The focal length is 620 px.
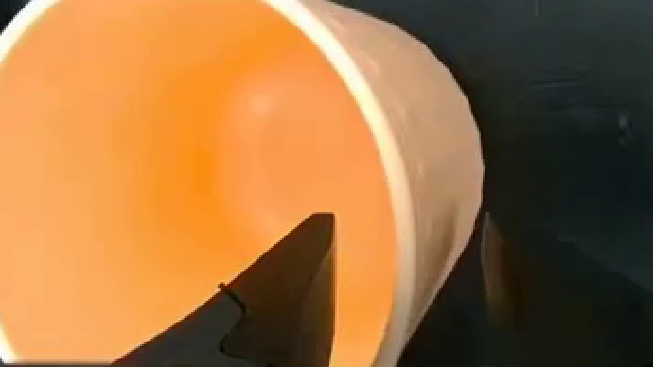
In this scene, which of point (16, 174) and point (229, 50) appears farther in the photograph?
point (229, 50)

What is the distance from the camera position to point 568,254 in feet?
0.276

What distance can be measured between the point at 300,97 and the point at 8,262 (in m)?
0.080

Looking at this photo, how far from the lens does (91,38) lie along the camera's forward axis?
114 millimetres

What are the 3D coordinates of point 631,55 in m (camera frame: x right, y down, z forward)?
(0.077, -0.032, 0.149)

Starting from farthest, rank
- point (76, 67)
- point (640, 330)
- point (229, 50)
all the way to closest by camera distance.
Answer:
point (229, 50), point (76, 67), point (640, 330)

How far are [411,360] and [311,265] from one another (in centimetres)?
11.6

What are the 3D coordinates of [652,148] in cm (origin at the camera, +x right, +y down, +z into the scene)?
(8.2, -0.9, 15.1)

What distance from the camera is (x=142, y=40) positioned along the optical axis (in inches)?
4.88

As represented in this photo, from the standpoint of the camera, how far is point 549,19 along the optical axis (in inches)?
6.12

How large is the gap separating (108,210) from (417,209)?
80mm

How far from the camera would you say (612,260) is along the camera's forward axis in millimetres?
159

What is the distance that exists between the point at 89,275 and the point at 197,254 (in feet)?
0.100

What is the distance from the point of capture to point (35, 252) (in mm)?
121

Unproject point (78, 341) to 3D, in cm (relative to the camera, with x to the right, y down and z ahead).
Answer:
(-4.7, 3.0, 12.1)

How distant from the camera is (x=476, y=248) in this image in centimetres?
17.3

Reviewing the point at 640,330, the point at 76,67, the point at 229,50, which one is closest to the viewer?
the point at 640,330

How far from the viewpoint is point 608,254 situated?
0.522ft

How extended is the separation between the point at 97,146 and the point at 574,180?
0.118 m

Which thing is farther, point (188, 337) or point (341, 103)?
point (341, 103)

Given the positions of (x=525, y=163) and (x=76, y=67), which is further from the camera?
(x=525, y=163)

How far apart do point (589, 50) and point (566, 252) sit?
0.088 metres

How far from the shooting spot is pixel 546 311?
7.9cm
